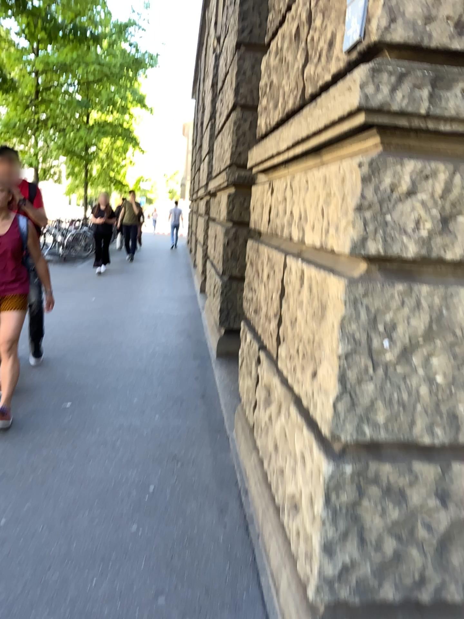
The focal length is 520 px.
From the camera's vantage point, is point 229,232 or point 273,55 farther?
point 229,232

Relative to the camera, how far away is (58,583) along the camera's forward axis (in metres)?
1.93

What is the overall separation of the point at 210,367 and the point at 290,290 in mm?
2902

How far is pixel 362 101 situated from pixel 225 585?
175 cm

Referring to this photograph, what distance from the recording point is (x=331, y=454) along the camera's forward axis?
4.84ft

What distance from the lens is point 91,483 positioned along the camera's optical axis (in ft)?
8.61

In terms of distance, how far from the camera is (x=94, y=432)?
3201 mm

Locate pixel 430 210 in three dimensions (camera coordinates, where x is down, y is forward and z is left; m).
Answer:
(-0.25, 1.32, -0.50)

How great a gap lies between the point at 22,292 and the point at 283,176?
210cm

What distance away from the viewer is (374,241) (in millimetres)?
1309

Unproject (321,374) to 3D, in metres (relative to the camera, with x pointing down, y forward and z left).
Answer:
(0.20, 1.52, -0.26)

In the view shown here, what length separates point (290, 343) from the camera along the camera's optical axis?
1.91m

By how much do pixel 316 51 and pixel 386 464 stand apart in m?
1.33

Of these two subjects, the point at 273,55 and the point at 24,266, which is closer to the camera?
the point at 273,55

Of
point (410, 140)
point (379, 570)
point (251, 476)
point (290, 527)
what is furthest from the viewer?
point (251, 476)

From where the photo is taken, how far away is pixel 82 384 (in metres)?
4.03

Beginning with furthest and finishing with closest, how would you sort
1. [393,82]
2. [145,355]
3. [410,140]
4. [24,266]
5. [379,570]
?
[145,355] → [24,266] → [379,570] → [410,140] → [393,82]

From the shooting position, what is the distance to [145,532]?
7.44 feet

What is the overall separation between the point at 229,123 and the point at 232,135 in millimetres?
163

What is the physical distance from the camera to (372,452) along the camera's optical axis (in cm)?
148

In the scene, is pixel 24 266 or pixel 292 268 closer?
pixel 292 268

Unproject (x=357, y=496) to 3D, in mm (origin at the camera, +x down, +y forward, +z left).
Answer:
(533, 1464, -354)

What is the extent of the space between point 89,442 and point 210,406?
1.01 metres
